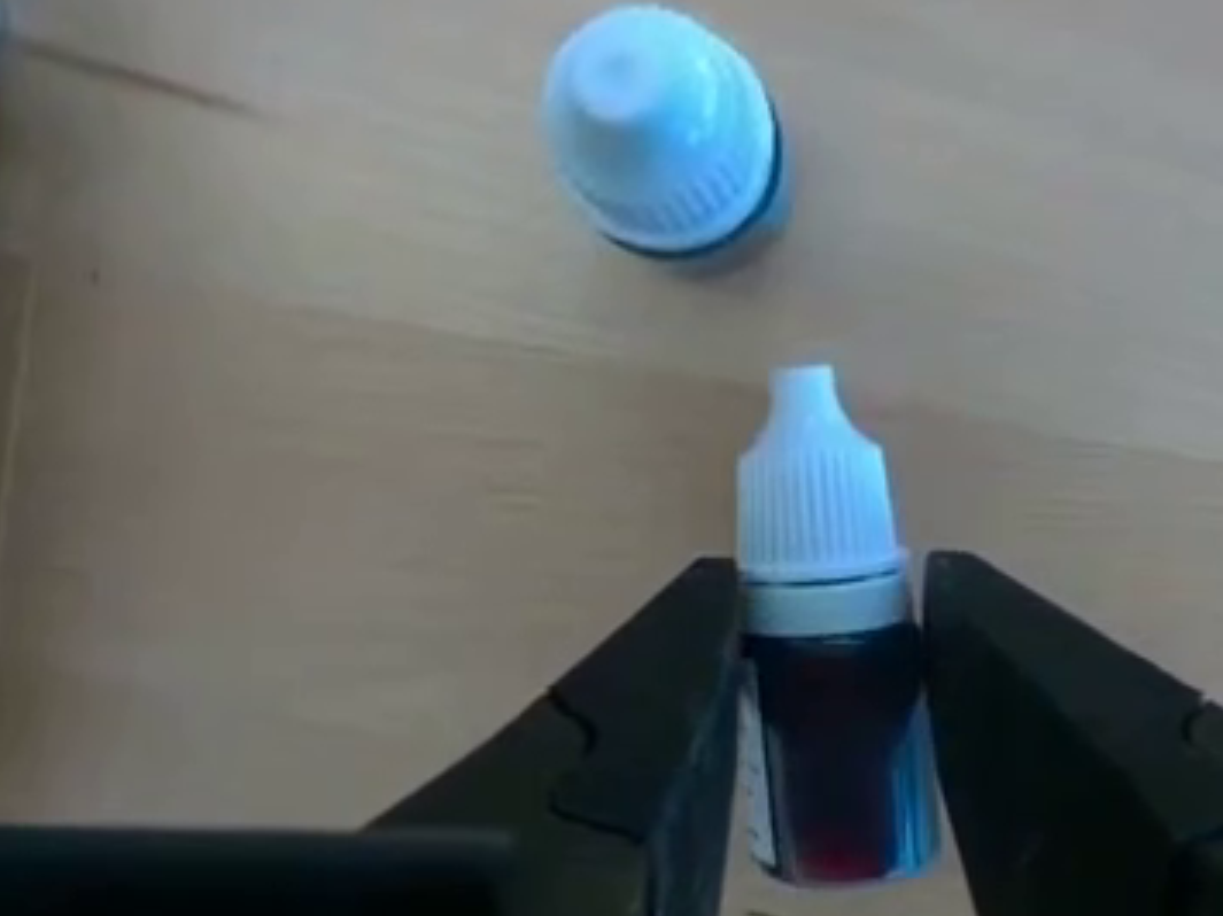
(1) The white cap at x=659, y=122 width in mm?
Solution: 16 millimetres
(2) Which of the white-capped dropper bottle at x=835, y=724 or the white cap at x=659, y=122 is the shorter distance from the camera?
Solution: the white cap
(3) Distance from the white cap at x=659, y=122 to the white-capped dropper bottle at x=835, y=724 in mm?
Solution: 56 millimetres
